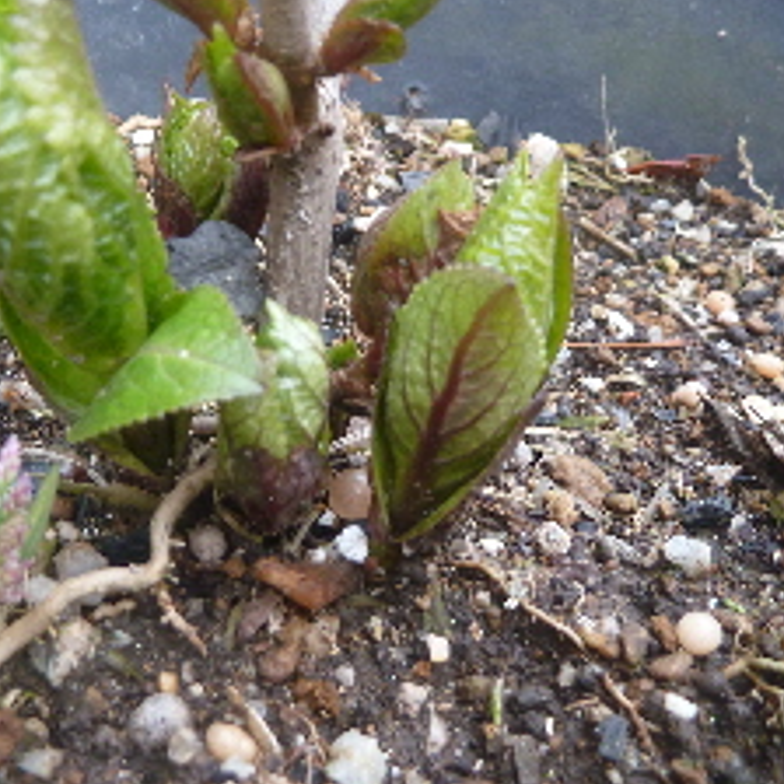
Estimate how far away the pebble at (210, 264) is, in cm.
25.4
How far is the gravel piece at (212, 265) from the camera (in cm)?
25.4
